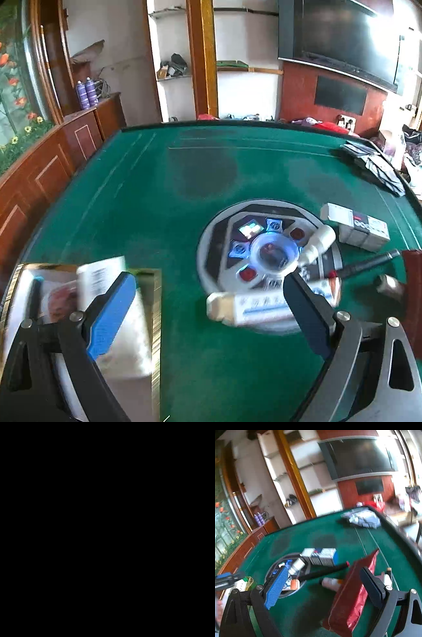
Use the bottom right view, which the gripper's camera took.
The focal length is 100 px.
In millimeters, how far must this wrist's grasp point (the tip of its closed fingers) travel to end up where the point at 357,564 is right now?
101

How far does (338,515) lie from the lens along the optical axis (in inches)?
22.29

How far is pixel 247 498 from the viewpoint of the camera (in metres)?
1.532

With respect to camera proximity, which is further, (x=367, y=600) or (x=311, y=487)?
(x=311, y=487)

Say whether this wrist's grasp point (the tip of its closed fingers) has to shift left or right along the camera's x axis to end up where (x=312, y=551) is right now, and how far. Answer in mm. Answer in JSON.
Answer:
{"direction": "left", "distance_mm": 27}

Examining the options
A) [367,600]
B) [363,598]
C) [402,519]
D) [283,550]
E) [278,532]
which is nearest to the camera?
[363,598]

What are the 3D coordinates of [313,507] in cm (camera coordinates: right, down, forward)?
(-7.8, -44.1, 160.3)

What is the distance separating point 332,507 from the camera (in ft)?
5.239

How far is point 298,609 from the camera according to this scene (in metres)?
0.179

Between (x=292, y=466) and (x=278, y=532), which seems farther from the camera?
(x=292, y=466)

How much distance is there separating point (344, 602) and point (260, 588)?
0.130m

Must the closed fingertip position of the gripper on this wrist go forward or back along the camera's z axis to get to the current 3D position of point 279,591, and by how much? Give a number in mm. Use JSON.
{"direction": "back", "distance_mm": 47}

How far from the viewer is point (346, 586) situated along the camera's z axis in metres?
0.159

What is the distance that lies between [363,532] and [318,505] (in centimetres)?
133.7

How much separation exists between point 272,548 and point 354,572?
0.462 meters

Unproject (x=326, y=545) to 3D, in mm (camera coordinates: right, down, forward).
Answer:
(30, 44, 359)

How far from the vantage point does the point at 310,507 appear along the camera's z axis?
60.85 inches

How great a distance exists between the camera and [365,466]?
1099 mm

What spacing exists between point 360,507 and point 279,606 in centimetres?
63.0

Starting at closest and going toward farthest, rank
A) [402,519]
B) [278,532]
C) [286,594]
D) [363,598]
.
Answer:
1. [363,598]
2. [286,594]
3. [278,532]
4. [402,519]

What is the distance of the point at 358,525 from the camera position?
1.300 feet

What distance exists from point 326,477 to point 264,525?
4.093ft

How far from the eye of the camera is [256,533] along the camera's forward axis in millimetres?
1332

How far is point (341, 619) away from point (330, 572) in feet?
0.475

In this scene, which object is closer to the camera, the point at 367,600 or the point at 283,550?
the point at 367,600

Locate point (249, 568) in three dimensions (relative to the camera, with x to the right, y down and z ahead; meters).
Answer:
(-0.381, 0.181, 0.410)

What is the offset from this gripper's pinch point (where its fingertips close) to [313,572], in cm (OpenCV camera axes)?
(-2.2, 6.2, 12.8)
